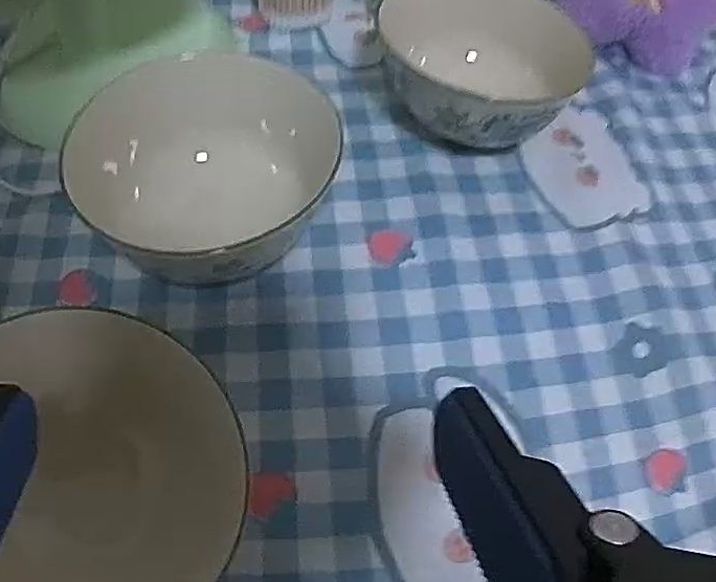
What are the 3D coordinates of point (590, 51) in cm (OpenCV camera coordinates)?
(13.7, -13.0, 33.3)

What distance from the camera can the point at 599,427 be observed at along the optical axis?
0.950 ft

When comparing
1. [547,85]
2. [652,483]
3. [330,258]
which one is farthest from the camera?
[547,85]

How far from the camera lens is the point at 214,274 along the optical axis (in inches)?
10.61

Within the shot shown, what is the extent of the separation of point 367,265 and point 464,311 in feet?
0.179

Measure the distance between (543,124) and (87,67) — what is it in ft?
0.918

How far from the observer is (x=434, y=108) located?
326 millimetres

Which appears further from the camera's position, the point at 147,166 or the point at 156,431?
the point at 147,166

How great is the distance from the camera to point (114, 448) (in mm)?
228

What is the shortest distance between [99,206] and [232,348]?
90mm

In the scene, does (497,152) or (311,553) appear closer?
(311,553)

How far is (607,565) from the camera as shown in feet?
0.243

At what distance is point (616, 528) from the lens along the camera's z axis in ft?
0.261

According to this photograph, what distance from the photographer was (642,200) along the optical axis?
365 mm

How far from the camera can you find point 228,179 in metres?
0.318

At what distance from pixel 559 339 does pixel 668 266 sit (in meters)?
0.091

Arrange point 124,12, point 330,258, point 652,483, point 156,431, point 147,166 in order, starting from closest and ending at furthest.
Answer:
point 156,431
point 652,483
point 147,166
point 330,258
point 124,12

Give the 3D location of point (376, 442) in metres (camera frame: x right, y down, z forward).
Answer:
(0.009, 0.066, 0.280)

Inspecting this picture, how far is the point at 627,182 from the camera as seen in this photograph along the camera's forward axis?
37.2 cm

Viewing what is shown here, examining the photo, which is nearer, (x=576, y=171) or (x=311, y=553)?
(x=311, y=553)

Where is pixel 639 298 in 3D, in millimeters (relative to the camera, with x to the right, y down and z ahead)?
(152, 7, 325)

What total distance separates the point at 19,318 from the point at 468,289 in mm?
212

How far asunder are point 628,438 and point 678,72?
30.1 cm
